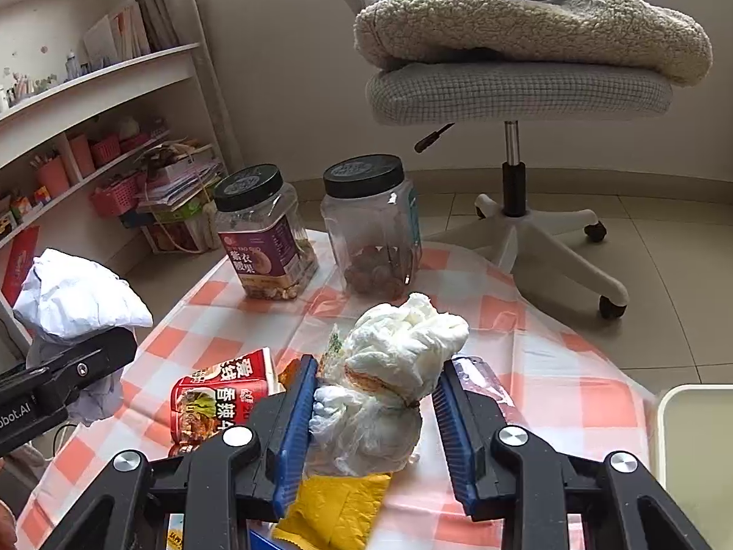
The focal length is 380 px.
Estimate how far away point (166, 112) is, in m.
1.249
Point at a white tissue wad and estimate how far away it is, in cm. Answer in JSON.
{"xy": [365, 424], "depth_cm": 10.2}
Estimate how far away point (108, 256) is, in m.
1.250
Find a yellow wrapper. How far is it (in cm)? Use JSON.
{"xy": [328, 521], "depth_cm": 23.7}
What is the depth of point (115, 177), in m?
1.183
